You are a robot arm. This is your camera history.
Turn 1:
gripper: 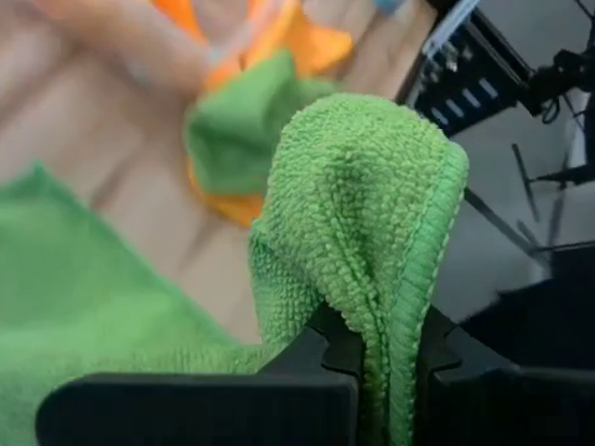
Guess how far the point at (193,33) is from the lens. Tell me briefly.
Close to 44.8 cm.
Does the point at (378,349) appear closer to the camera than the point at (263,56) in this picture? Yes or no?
Yes
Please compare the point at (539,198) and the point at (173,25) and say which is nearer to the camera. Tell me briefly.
The point at (173,25) is closest.
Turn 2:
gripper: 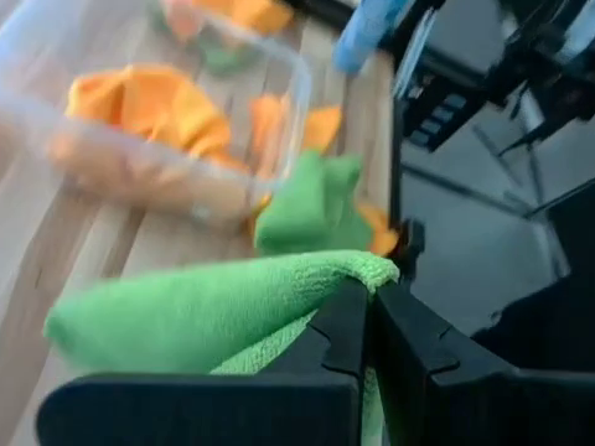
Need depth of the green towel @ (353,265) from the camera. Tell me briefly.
Close to 10.2 cm.
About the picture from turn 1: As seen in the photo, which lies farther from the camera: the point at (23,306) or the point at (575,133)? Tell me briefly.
The point at (575,133) is the more distant one.
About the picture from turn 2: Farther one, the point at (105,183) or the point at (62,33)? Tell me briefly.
The more distant is the point at (62,33).
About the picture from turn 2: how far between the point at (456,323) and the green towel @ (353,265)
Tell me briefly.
Estimated: 171.2 cm.
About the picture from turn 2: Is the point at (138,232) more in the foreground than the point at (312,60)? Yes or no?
Yes
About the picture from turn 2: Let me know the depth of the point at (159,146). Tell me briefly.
I'd say 34.1 cm.
